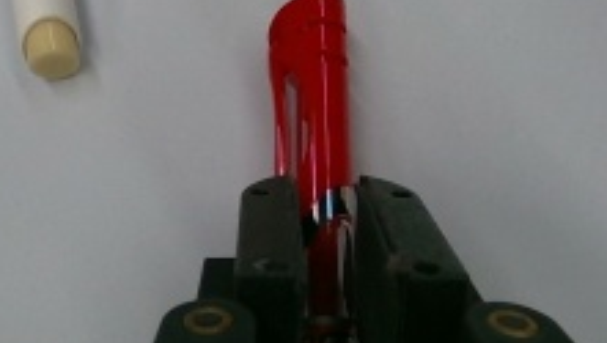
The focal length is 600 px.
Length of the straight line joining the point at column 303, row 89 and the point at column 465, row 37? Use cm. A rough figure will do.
6 cm
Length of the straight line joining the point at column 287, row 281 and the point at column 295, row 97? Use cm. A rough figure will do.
4 cm
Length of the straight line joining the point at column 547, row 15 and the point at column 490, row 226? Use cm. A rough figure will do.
5 cm
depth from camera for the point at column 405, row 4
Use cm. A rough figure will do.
14 cm
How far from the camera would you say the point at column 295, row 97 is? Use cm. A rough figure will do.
10 cm
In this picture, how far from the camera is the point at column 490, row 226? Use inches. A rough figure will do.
5 in
